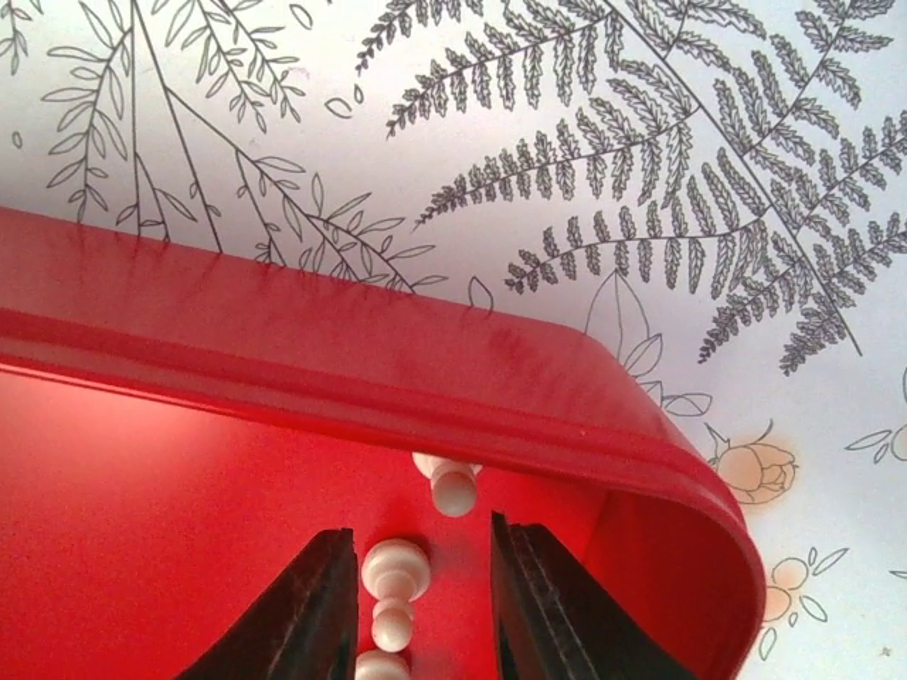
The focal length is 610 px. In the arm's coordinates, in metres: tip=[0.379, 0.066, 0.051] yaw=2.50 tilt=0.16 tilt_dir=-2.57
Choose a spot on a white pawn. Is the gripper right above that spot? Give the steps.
White pawn: pixel (397, 574)
Where the gripper would land: (431, 494)
Gap right in the image ≈ -0.008 m
Gap up in the image ≈ -0.028 m
Image right, in the arm's axes = (cos(yaw), sin(yaw)) = (cos(2.50), sin(2.50)) = (-0.801, 0.598)
Image up, in the arm's axes = (-sin(yaw), cos(yaw)) = (-0.598, -0.801)
Move = gap right × image right + gap up × image up = -0.008 × (-0.801, 0.598) + (-0.028) × (-0.598, -0.801) = (0.023, 0.018) m
Target = tip + move = (0.379, 0.066) + (0.023, 0.018) = (0.402, 0.084) m
Length of the move = √(0.023² + 0.018²) = 0.029 m
Lined up (within 0.02 m)? 0.029 ≥ 0.02, so no
